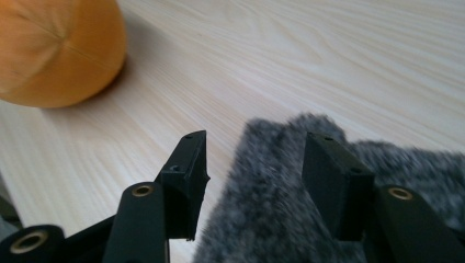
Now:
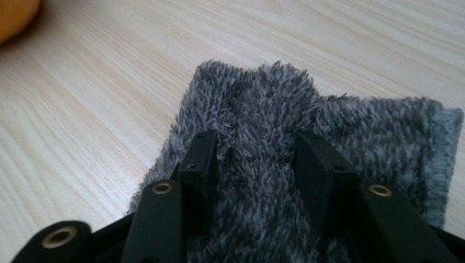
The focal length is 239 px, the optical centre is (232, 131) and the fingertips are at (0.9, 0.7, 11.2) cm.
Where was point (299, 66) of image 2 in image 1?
[339, 113]
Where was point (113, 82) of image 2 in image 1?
[181, 126]
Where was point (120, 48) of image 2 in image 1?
[184, 96]
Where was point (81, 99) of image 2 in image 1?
[157, 140]
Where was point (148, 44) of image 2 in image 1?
[208, 93]
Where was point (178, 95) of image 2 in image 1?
[235, 139]
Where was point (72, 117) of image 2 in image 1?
[151, 155]
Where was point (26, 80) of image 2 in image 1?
[115, 124]
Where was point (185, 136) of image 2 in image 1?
[240, 180]
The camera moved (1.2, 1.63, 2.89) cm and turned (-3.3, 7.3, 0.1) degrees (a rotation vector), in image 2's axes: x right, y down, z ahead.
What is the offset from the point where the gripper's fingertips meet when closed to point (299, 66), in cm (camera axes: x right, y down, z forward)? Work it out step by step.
Match in image 1: (339, 113)
Lens distortion: small
Without the rotation = (339, 113) rotated by (3.3, -7.3, -0.1) degrees = (305, 100)
Parallax in y = 100 - 66 = 34 px
Pixels from centre = 100 - 131 = -31 px
Depth = (focal length · move down - pixels from centre · move ahead) / parallax = (239 · 1.63 - (-31) · 2.89) / 34 = (389.57 - (-89.59)) / 34 = 479.16 / 34 = 14.1 cm
Right of the camera = (x - centre x) · depth / focal length = (299 - 232) · 14.1 / 239 = 4.0 cm
Down from the camera = (y - centre y) · depth / focal length = (66 - 131) · 14.1 / 239 = -3.8 cm
Offset = (right, down, depth) - fingertips = (4.0, -3.8, 14.1) - (0.9, 0.7, 11.2) = (3.1, -4.5, 2.9) cm
Would the fingertips close on that exact spot? no
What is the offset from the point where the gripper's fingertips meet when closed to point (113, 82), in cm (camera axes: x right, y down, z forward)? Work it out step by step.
Match in image 1: (181, 126)
Lens distortion: small
Without the rotation = (181, 126) rotated by (3.3, -7.3, -0.1) degrees = (148, 112)
Parallax in x = 148 - 113 = 35 px
Pixels from centre = 148 - 232 = -84 px
Depth = (focal length · move right - pixels from centre · move ahead) / parallax = (239 · 1.2 - (-84) · 2.89) / 35 = (286.8 - (-242.76)) / 35 = 529.56 / 35 = 15.1 cm
Right of the camera = (x - centre x) · depth / focal length = (113 - 232) · 15.1 / 239 = -7.5 cm
Down from the camera = (y - centre y) · depth / focal length = (82 - 131) · 15.1 / 239 = -3.1 cm
Offset = (right, down, depth) - fingertips = (-7.5, -3.1, 15.1) - (0.9, 0.7, 11.2) = (-8.4, -3.8, 3.9) cm
Would the fingertips close on that exact spot? no
